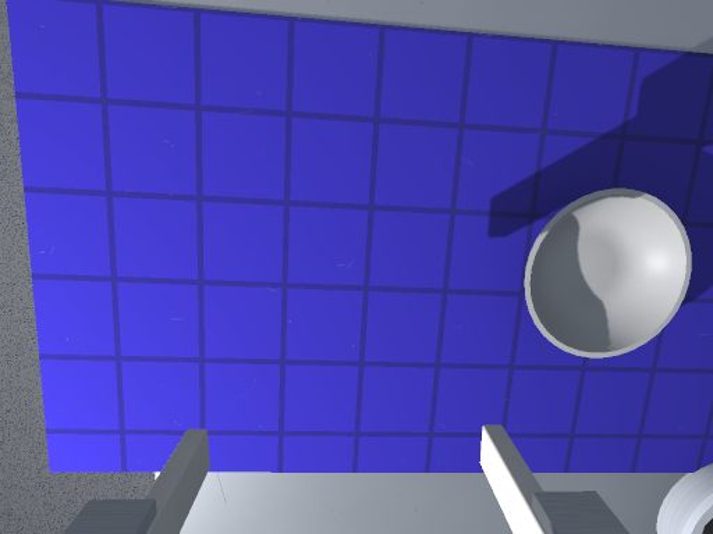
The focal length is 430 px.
- the bowl at x=607, y=273 further than 40 centimeters from cam
- no
- Is pixel x=382, y=409 less than 10 centimeters out from the lens?
- no
- Tell me the distance between the camera and pixel x=357, y=6.
- 21.9 centimeters
- Guess how far pixel x=49, y=522 is from the lens.
- 128.0 centimeters
- Give me the range from the camera to pixel x=405, y=46.
- 22.2 centimeters
- How far is pixel x=254, y=398 to the bowl at x=607, y=273?
- 21.9 centimeters
- If I'm looking through this camera, how far away is pixel x=254, y=398?
- 25.4 centimeters
- Depth reading at pixel x=663, y=274?
- 24.0 centimeters
